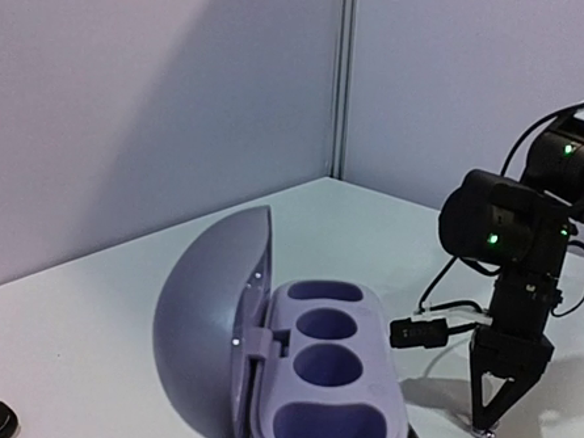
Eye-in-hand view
Looking through the camera, the surface at <9, 356> is about 17 inches away.
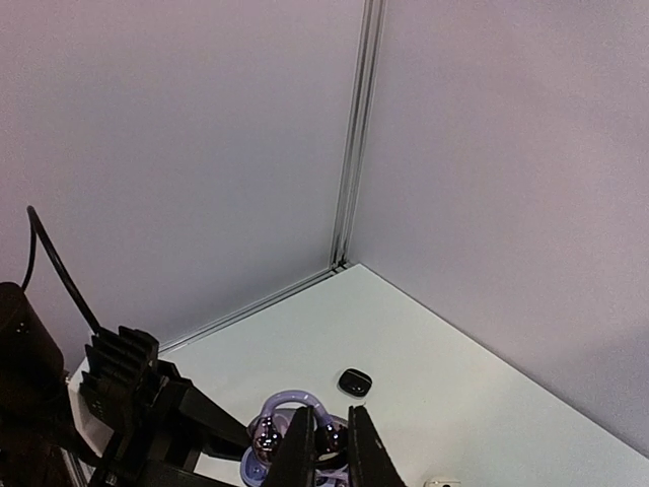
Looking through the camera, the surface at <564, 151> is about 17 inches away.
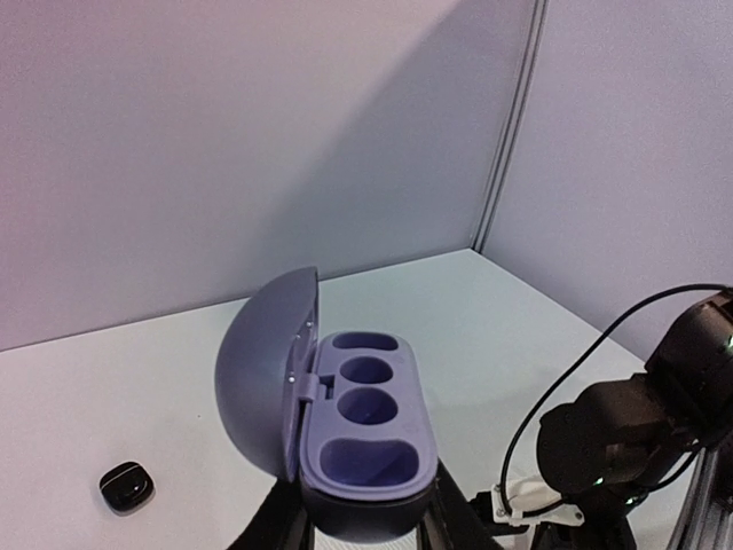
Looking through the camera, the surface at <632, 456> is about 7 inches away.
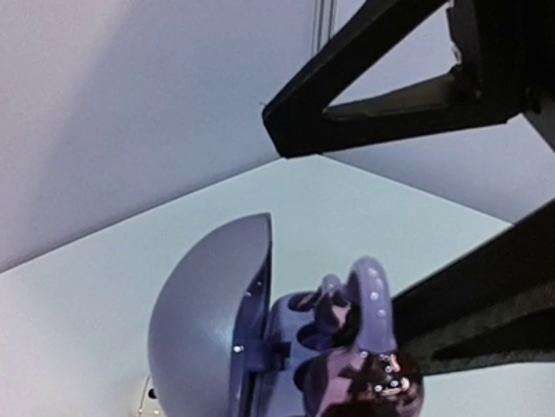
Looking through the camera, the surface at <113, 17> is about 22 inches away.
